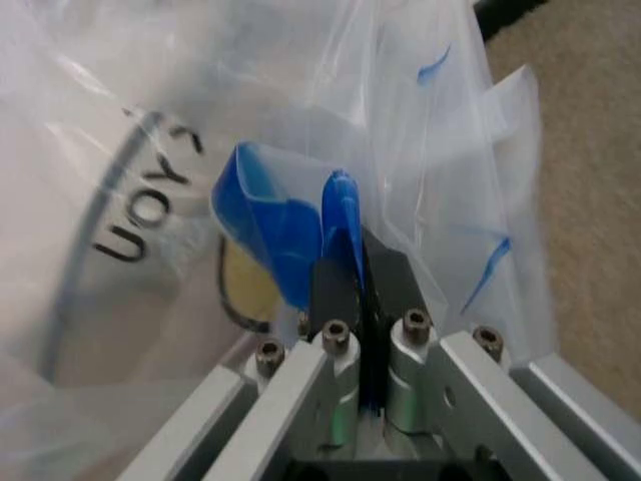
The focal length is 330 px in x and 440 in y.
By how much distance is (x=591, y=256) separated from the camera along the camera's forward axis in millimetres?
305

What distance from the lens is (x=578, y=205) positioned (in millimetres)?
324

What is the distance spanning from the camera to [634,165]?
0.315 meters

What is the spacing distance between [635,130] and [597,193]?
0.064 m

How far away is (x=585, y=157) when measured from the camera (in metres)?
0.337

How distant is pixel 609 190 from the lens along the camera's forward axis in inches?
12.47

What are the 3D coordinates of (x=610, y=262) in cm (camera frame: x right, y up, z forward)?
(27.2, -1.5, 29.6)

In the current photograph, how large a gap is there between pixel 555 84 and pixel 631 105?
7.2 cm

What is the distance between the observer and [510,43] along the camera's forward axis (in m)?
0.421

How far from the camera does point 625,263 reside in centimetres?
29.1

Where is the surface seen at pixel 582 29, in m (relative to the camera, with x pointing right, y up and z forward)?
(0.320, 0.190, 0.386)

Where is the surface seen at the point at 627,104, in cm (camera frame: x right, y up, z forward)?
(32.7, 10.7, 33.7)

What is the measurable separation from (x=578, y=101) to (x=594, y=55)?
51 millimetres

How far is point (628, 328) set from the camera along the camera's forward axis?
0.902 ft

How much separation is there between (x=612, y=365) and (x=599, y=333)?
21 mm

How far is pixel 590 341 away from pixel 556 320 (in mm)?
27

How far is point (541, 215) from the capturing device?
1.107 ft
